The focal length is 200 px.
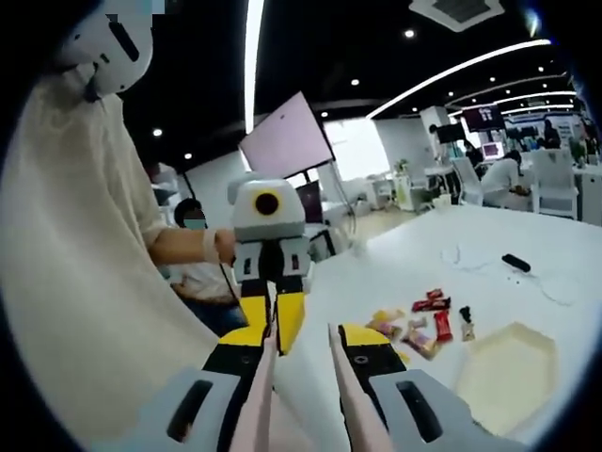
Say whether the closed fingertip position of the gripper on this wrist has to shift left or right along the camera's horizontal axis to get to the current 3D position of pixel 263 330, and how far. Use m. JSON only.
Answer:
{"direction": "left", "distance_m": 0.033}

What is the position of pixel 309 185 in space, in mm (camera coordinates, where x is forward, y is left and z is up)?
(1047, -30, 254)

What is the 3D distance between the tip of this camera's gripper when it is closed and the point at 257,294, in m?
0.060

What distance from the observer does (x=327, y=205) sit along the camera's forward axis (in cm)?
275.7

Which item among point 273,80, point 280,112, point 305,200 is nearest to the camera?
point 280,112

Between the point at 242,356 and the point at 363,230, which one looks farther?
the point at 363,230

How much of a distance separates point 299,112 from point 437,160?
14.303 feet

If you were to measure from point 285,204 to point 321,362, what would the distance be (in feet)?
1.114

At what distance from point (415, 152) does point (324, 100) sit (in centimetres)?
343.5

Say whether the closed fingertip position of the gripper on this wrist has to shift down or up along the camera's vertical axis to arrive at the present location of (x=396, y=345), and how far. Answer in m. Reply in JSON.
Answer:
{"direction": "down", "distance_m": 0.170}

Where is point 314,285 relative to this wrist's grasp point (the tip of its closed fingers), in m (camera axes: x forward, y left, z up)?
(0.568, -0.026, -0.131)

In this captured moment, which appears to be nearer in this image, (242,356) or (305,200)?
(242,356)

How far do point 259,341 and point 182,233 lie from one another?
11.70 inches

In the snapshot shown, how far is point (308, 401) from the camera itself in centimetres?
26.2

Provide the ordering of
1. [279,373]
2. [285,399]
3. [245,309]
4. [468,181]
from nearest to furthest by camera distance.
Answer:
[245,309], [285,399], [279,373], [468,181]

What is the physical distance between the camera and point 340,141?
4984 mm

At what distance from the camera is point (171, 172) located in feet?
8.737

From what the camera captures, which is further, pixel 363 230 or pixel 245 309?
pixel 363 230

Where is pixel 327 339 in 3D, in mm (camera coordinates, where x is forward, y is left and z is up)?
(418, -55, -248)

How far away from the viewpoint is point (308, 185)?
1.059 meters

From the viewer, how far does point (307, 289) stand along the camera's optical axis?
0.587 feet

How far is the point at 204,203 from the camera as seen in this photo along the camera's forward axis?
4306 mm

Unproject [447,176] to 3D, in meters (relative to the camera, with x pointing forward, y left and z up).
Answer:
(2.961, -2.710, 1.080)

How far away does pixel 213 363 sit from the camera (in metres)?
0.061

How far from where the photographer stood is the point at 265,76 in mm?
2358

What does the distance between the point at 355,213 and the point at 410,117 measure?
3.952 metres

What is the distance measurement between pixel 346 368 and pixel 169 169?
4.055 metres
